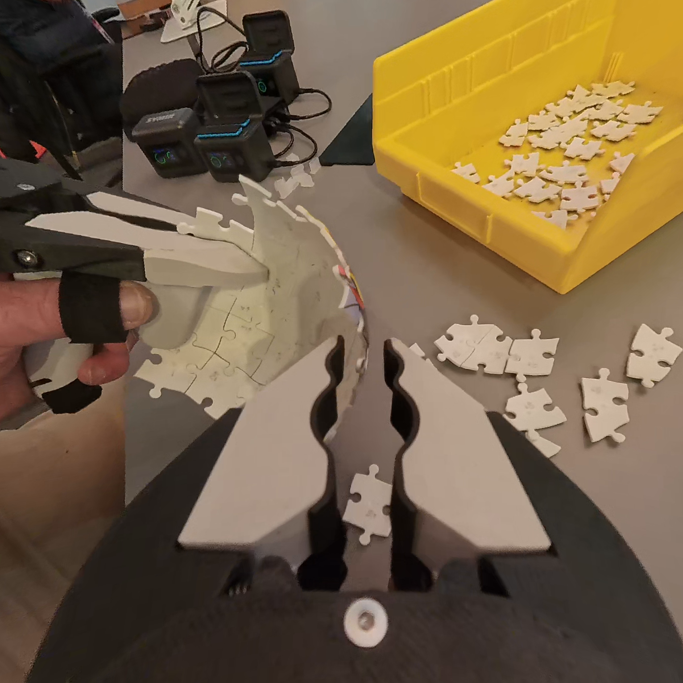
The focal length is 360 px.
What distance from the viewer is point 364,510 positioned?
0.618 feet

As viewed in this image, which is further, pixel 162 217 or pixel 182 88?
pixel 182 88

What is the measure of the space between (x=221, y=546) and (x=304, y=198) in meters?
0.405

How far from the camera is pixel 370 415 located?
22.5 centimetres

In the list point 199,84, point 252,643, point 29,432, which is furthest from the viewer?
point 199,84

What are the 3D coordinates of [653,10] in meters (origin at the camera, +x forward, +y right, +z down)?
(0.339, 0.285, -0.295)

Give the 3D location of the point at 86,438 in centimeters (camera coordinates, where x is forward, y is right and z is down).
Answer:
(31.3, -21.4, 8.6)

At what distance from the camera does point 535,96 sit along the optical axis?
37.3 centimetres

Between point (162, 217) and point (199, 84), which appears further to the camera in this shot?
point (199, 84)

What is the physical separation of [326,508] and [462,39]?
1.247 feet

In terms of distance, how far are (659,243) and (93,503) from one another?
45.9 cm

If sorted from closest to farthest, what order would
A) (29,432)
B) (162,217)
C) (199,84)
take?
1. (162,217)
2. (29,432)
3. (199,84)

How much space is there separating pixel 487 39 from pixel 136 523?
0.414m

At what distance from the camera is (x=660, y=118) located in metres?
0.333

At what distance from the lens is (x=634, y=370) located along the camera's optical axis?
0.197 m

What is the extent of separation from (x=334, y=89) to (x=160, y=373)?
0.549 meters

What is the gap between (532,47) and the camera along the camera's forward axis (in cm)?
34.4

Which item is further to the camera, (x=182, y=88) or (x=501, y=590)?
(x=182, y=88)

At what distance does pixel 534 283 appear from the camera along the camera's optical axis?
257mm

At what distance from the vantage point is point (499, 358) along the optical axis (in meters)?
0.224

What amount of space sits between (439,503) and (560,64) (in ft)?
1.536

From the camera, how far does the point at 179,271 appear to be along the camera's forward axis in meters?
0.170

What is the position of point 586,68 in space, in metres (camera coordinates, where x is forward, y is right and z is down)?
(0.384, 0.256, -0.277)
